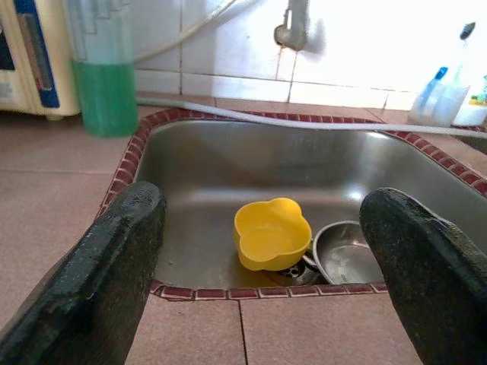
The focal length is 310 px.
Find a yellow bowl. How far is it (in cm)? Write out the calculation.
Location: (272, 232)
Edge pixels: (235, 242), (310, 227)
Apparent span = sqrt((310 - 235)^2 + (242 - 227)^2) = 76 px
True span ≈ 10.5 cm
Distance = focal length * true span / apparent span = 310 * 10.5 / 76 = 42.8 cm
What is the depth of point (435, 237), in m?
0.070
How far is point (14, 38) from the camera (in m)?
0.285
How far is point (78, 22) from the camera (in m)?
0.283
